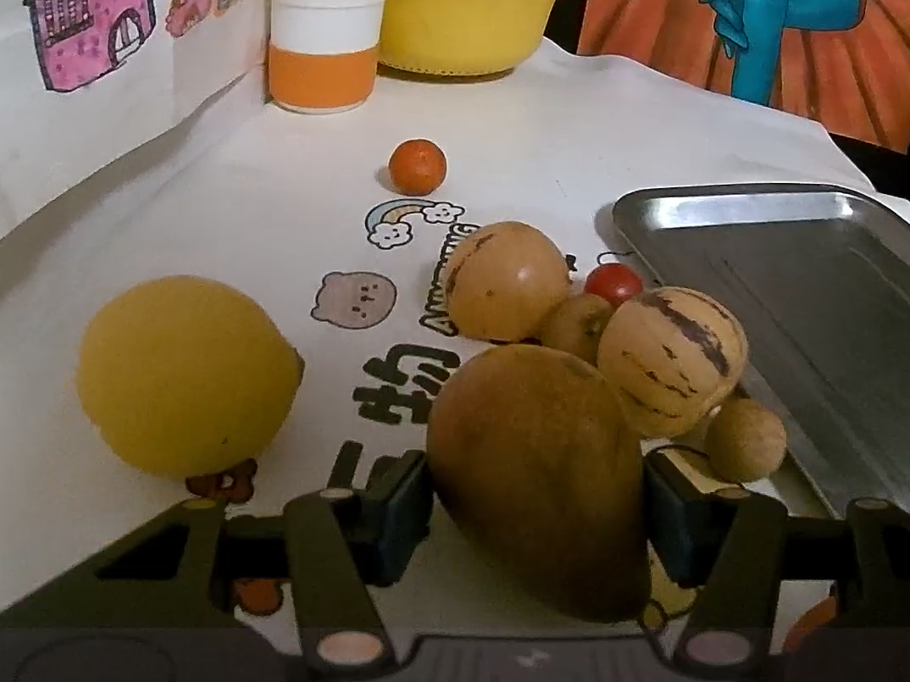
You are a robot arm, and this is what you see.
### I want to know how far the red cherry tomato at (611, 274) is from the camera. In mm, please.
251 millimetres

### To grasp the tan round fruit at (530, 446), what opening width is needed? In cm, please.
4.5 centimetres

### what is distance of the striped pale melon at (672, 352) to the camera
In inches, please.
7.1 inches

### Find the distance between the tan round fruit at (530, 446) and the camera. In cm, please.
12.5 centimetres

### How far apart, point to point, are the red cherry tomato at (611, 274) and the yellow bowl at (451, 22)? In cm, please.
28.7 centimetres

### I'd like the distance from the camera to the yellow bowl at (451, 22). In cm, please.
43.1 centimetres

